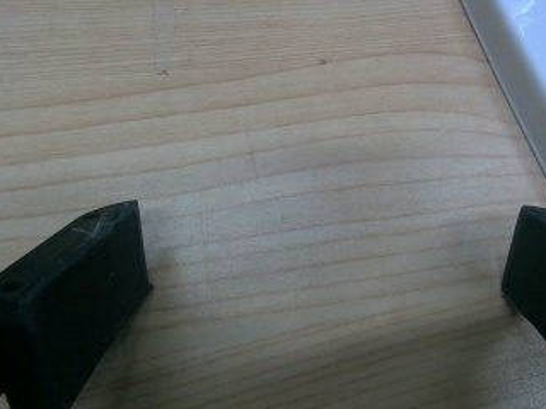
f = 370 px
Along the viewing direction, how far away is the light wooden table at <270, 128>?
11.7 cm
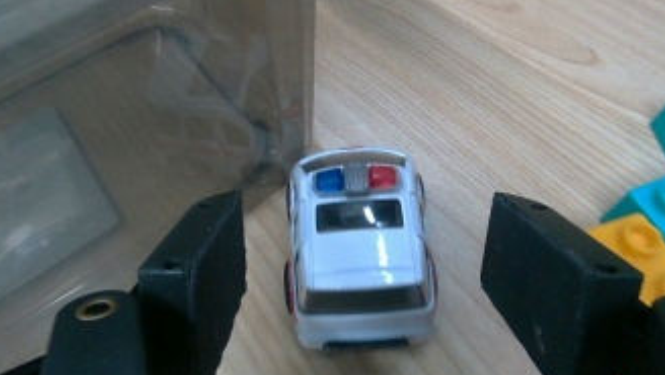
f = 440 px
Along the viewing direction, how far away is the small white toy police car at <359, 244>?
9.2 cm
